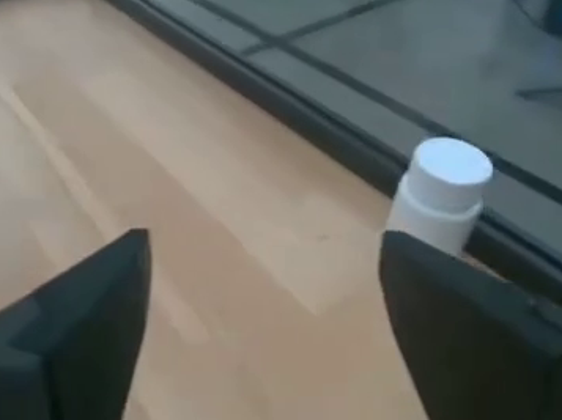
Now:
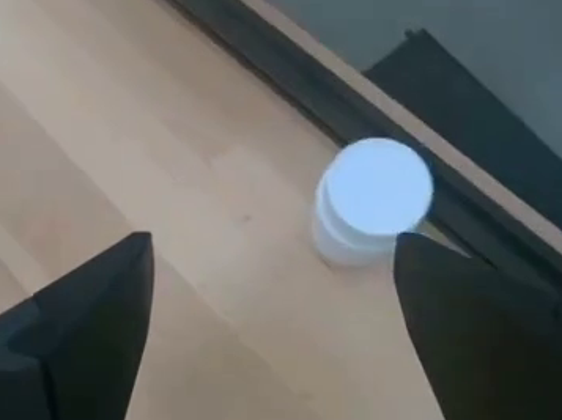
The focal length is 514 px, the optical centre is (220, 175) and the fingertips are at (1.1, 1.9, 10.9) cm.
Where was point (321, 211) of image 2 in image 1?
[406, 192]
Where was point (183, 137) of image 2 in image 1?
[273, 184]
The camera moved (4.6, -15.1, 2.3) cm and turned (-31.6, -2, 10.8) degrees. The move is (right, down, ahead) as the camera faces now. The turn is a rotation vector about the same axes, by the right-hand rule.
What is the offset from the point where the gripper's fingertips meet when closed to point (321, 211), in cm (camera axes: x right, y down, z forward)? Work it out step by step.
Same point in image 1: (406, 192)
Lens distortion: small
Without the rotation = (406, 192) rotated by (31.6, 2, -10.8) degrees = (431, -167)
Disparity in y = -167 - 211 = -378 px
Pixels from centre = -167 - 175 = -342 px
Depth = (focal length * move down - pixels from centre * move ahead) / disparity = (514 * (-15.1) - (-342) * 2.3) / (-378) = (-7761.4 - (-786.6)) / (-378) = -6974.8 / (-378) = 18.5 cm
Right of the camera = (x - centre x) * depth / focal length = (321 - 220) * 18.5 / 514 = 3.6 cm
Down from the camera = (y - centre y) * depth / focal length = (211 - 175) * 18.5 / 514 = 1.3 cm
From the fingertips = (right, down, depth) - fingertips = (3.6, 1.3, 18.5) - (1.1, 1.9, 10.9) = (2.5, -0.6, 7.6) cm
Would closing now pinch that exact spot? no
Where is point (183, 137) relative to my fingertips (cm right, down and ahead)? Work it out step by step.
Same point in image 1: (273, 184)
Lens distortion: small
Without the rotation = (273, 184) rotated by (31.6, 2, -10.8) degrees = (272, -143)
Disparity in y = -143 - 137 = -280 px
Pixels from centre = -143 - 175 = -318 px
Depth = (focal length * move down - pixels from centre * move ahead) / disparity = (514 * (-15.1) - (-318) * 2.3) / (-280) = (-7761.4 - (-731.4)) / (-280) = -7030 / (-280) = 25.1 cm
Right of the camera = (x - centre x) * depth / focal length = (183 - 220) * 25.1 / 514 = -1.8 cm
Down from the camera = (y - centre y) * depth / focal length = (137 - 175) * 25.1 / 514 = -1.9 cm
From the fingertips = (right, down, depth) - fingertips = (-1.8, -1.9, 25.1) - (1.1, 1.9, 10.9) = (-2.9, -3.8, 14.2) cm
Would closing now pinch that exact spot? no
